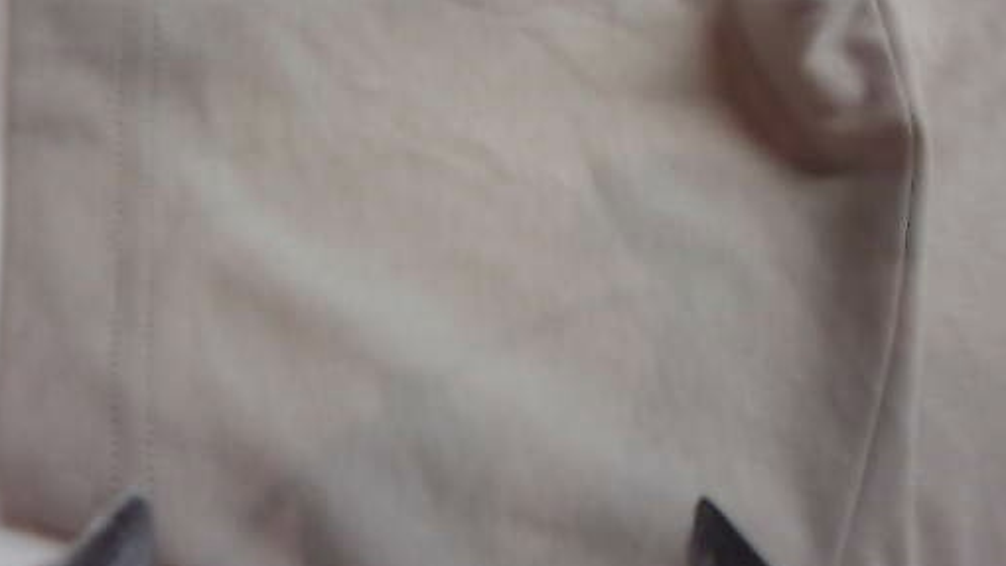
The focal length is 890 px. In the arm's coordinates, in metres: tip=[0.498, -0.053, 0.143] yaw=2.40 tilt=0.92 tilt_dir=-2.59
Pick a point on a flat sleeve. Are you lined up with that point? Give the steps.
Flat sleeve: at (425, 229)
Where the gripper would land if lowered vertically: (284, 519)
Gap right in the image ≈ 0.024 m
Gap up in the image ≈ 0.061 m
Image right, in the arm's axes = (cos(yaw), sin(yaw)) = (cos(2.40), sin(2.40)) = (-0.737, 0.675)
Image up, in the arm's axes = (-sin(yaw), cos(yaw)) = (-0.675, -0.737)
Move = gap right · image right + gap up · image up = 0.024 · (-0.737, 0.675) + 0.061 · (-0.675, -0.737) = (-0.059, -0.029) m
Target = tip + move = (0.498, -0.053) + (-0.059, -0.029) = (0.439, -0.082) m
Length of the move = √((-0.059)² + (-0.029)²) = 0.066 m
Lined up (within 0.02 m)? 0.066 ≥ 0.02, so no
